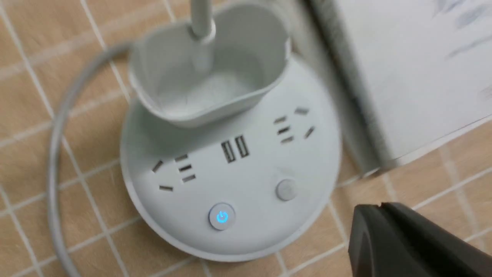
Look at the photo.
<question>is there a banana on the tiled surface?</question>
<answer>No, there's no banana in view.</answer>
<question>The plain grey button near (286,189) width?</question>
<answer>1.3 centimeters</answer>
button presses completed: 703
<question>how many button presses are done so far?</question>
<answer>703 button presses</answer>
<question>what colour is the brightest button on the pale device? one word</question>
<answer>Blue</answer>
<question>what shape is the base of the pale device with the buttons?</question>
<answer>The base is round.</answer>
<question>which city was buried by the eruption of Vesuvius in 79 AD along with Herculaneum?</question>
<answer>Pompeii was buried along with Herculaneum.</answer>
